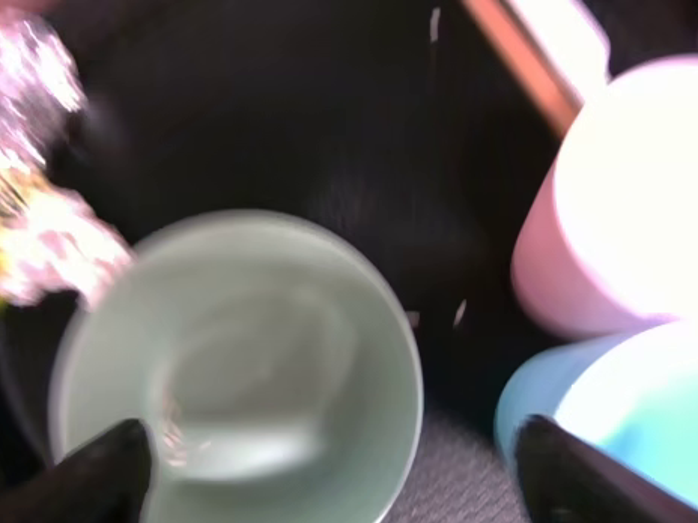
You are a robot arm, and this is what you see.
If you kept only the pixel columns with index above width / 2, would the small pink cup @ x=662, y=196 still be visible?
yes
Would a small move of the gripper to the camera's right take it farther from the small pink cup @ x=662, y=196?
no
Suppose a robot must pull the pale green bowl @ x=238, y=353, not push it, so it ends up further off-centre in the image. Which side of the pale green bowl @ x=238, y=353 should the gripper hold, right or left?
left
